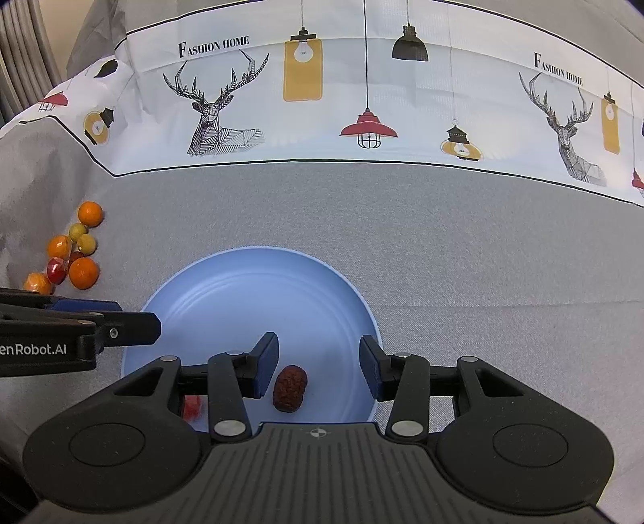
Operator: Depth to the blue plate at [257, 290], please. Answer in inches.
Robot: 10.0 in.
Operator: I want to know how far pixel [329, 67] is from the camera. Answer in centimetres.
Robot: 39.2 cm.
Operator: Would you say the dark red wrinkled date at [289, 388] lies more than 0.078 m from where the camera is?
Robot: Yes.
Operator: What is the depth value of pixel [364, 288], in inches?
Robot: 10.1 in.
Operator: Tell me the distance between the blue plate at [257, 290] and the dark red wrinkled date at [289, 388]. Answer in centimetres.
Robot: 9.4 cm.
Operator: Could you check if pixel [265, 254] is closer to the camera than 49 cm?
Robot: Yes.
